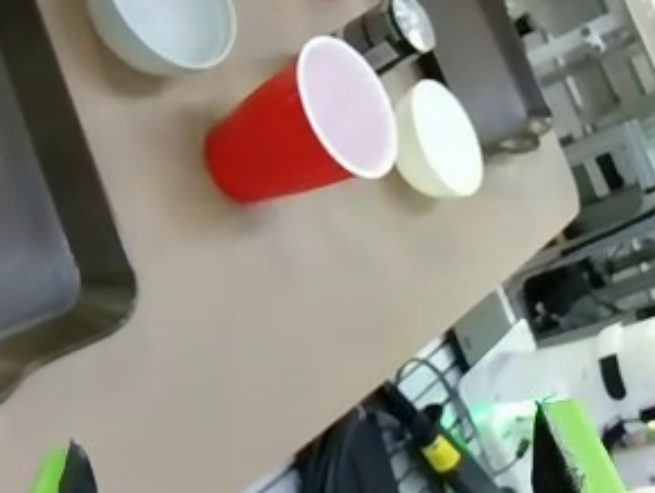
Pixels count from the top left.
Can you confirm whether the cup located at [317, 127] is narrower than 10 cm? yes
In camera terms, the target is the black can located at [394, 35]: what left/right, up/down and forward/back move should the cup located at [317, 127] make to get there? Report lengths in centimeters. 6.4 cm to the right / 7.0 cm up / 11.4 cm forward
